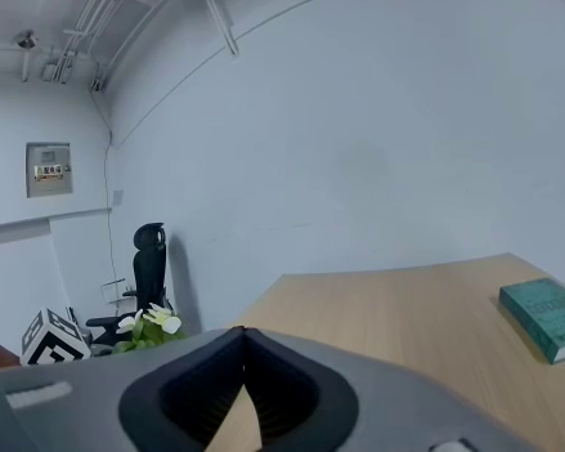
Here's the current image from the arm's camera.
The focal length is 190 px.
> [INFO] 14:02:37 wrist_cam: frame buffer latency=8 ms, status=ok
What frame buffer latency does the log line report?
8 ms
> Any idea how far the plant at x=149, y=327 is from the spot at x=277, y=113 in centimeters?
That's roughly 94.0 centimetres.
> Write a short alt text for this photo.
A gripper's view over a wooden table in a white-walled room, with an office chair in the background.
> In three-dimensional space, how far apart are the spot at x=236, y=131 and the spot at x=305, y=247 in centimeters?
Roughly 68.3 centimetres.
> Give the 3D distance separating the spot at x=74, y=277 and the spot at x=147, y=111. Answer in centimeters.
Somewhere around 159.4 centimetres.
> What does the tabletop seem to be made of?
Light wood or wood-look laminate
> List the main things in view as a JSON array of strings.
["table", "teal book-like object", "black office chair", "plant with pale flowers", "black and white patterned cube", "wall panel box", "ceiling pipes", "black gripper fingers"]
